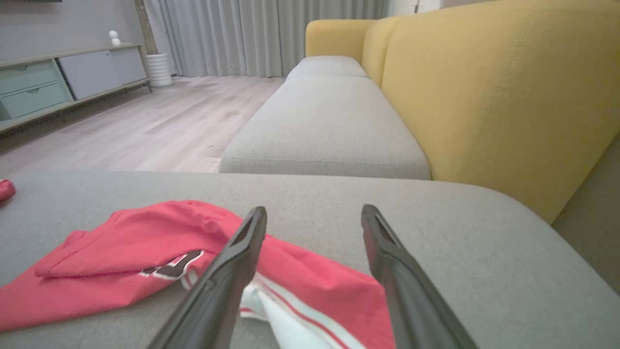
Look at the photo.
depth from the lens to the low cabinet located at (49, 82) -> Roughly 1.593 m from the viewpoint.
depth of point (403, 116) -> Roughly 0.923 m from the viewpoint.
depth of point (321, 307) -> Roughly 0.191 m from the viewpoint.
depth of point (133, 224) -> Roughly 0.285 m from the viewpoint.
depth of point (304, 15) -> Roughly 2.977 m from the viewpoint.
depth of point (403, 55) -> Roughly 0.986 m from the viewpoint.
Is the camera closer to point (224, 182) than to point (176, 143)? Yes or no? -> Yes
